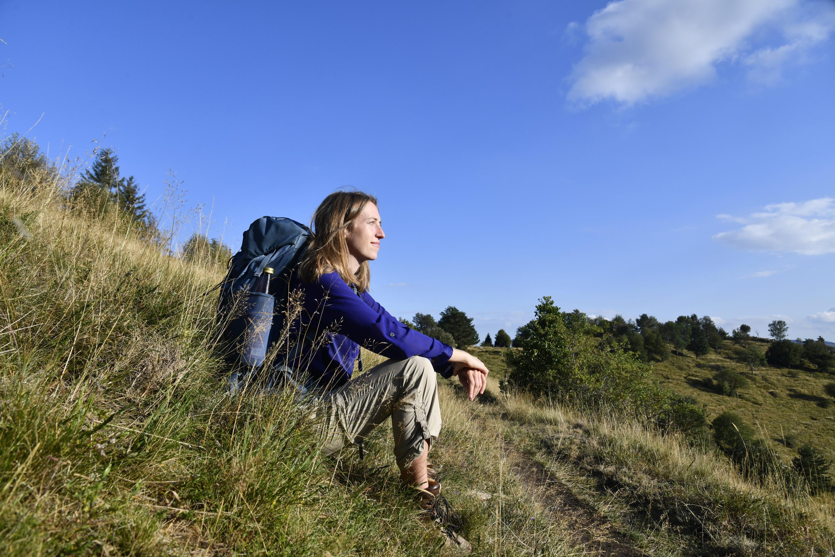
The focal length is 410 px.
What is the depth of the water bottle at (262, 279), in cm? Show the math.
Endpoints: (267, 266), (260, 292)
Actual span: about 14.6 cm
Span in pixels = sqrt((267 - 260)^2 + (292 - 266)^2) = 27 px
Distance from the camera = focal length * actual span / span in pixels = 410 * 14.6 / 27 = 221.7 cm
